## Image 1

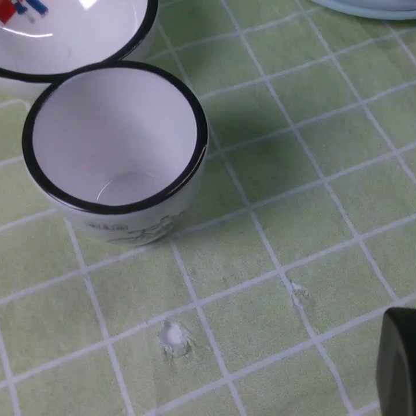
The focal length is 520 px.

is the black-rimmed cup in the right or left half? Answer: left
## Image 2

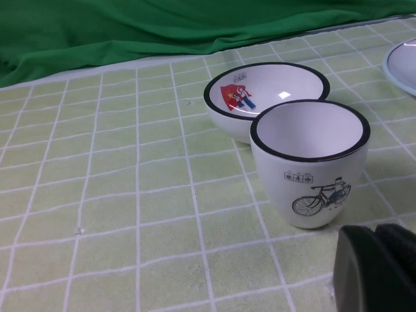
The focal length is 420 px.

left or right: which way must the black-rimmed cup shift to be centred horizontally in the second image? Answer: left
